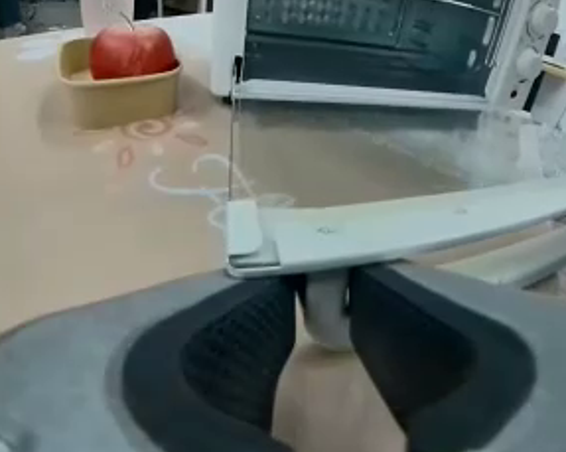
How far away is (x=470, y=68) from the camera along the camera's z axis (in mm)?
299

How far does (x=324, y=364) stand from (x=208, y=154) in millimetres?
170

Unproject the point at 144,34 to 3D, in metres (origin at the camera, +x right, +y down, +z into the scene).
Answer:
(-0.130, -0.158, 0.218)

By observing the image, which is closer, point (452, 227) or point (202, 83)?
point (452, 227)

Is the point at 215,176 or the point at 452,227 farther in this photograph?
the point at 215,176

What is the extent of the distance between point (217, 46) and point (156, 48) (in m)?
0.056

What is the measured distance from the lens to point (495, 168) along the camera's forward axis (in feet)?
0.785

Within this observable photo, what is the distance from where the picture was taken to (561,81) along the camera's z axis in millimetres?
1504

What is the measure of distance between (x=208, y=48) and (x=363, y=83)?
0.302 meters

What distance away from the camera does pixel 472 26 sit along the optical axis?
0.260 meters

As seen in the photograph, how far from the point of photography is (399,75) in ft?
0.987

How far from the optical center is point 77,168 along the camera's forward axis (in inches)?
8.04

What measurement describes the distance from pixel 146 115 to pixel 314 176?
0.543ft

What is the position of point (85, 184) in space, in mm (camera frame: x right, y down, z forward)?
(-139, -20, 196)

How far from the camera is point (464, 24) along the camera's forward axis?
0.258 m

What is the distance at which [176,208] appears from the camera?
19.3cm

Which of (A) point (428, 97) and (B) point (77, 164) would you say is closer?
(B) point (77, 164)

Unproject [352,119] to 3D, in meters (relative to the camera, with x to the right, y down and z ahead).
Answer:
(0.072, -0.108, 0.290)

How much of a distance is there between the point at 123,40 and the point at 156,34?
0.105 ft

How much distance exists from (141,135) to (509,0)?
43.8 centimetres

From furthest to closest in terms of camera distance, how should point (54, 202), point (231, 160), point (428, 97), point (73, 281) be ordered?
point (428, 97)
point (231, 160)
point (54, 202)
point (73, 281)

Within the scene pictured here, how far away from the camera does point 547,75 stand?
1.545 meters

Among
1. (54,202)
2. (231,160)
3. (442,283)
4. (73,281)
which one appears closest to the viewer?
(442,283)
